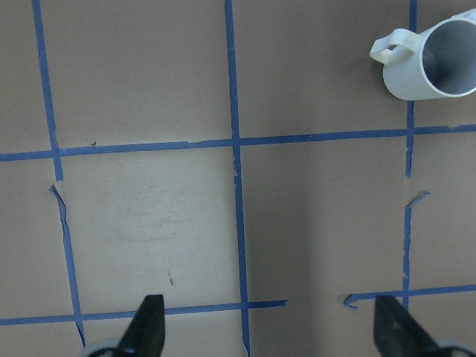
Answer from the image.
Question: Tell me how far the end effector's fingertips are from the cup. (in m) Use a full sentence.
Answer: From the end effector fingertips to the cup it is 0.435 metres.

